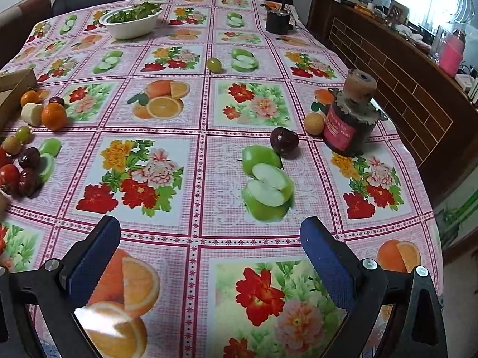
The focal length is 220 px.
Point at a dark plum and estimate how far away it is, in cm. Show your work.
Location: (284, 142)
Edges: (271, 132), (294, 149)
Span in the image = √((294 − 271)² + (149 − 132)²) = 29 px
Real span ≈ 2.8 cm
Depth = focal length × real span / span in the image = 220 × 2.8 / 29 = 21.2 cm
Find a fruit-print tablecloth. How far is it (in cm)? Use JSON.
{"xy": [203, 108], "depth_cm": 26.4}
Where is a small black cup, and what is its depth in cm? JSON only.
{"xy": [279, 20], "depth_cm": 44.1}
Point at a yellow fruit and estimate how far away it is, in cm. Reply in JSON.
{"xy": [314, 123], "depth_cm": 22.7}
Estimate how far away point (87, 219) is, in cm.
16.2
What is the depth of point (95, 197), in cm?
17.8
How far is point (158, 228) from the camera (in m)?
0.161
